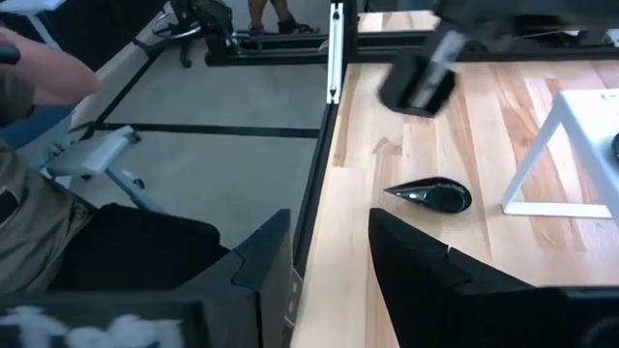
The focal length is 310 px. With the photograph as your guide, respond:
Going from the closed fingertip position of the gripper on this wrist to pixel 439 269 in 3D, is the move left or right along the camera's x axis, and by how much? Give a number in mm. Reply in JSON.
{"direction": "right", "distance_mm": 18}

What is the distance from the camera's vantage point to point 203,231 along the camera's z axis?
0.62 m

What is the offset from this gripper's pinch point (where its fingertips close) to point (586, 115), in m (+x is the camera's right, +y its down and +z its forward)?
(0.180, -0.057, 0.105)

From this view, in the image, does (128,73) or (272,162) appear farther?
(128,73)

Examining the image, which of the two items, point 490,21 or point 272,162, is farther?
point 272,162

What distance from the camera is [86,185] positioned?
5.298ft

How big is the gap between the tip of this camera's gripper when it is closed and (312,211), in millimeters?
269

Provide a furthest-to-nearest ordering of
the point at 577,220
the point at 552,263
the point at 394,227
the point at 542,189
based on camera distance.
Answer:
the point at 542,189 → the point at 577,220 → the point at 552,263 → the point at 394,227

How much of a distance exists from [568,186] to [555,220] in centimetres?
5.2

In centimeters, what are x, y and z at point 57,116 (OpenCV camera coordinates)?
(-97.9, -21.7, 122.0)

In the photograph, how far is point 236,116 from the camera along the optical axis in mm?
1783

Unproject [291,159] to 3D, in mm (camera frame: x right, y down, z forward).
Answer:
(-82, -58, 1509)

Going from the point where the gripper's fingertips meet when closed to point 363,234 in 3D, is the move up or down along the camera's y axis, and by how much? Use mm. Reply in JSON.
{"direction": "down", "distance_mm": 50}

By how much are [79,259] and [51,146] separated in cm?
103.2

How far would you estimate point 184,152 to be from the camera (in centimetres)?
165.3

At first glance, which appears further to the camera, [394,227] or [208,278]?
[394,227]

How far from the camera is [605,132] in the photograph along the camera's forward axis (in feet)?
0.67

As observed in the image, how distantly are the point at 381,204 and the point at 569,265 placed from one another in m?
0.18

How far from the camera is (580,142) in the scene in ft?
0.69

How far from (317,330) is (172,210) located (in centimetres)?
128.8

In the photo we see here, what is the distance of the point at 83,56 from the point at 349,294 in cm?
252.7

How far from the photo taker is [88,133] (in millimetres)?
1871

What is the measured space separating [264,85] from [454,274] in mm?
1967

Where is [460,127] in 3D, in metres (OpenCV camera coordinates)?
(0.206, -0.061, 0.426)

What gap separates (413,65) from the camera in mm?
180

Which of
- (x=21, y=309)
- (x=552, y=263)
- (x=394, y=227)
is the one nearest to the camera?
(x=21, y=309)

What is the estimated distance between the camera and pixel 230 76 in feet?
6.71
